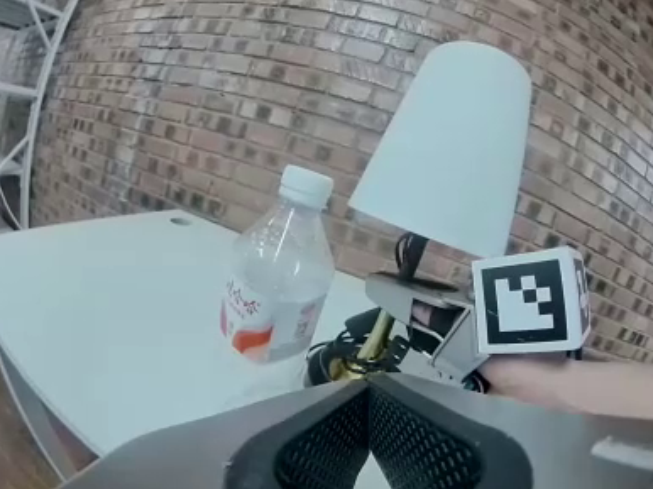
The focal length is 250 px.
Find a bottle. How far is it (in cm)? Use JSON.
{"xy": [278, 281], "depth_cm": 14.1}
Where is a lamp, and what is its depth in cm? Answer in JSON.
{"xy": [444, 171], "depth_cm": 18.0}
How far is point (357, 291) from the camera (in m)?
0.612
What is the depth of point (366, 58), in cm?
59.7
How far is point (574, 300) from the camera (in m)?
0.129
